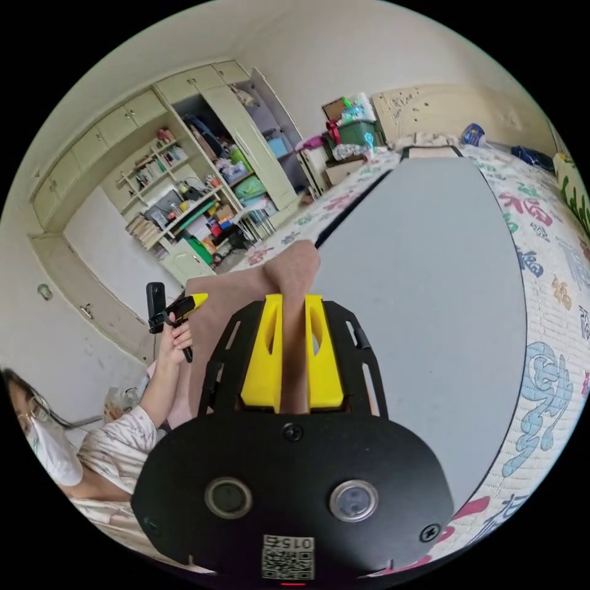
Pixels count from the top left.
How far does point (319, 158) lie from the point of view of this shot? Tell me briefly.

Maybe 2.35 meters.

How far is point (319, 158) to point (302, 202)? Tell me briefly.

I'd say 1.06 meters.

How far are point (409, 370) and point (209, 227) from each other? Tell me briefly.

Roughly 3.56 meters in a straight line.

Say whether point (272, 153) is located less than 5 meters from the camera that shot this. Answer yes or no.

yes

So how far away from us is point (409, 370) in this picture? Tell me briefly.

0.24 meters or so.

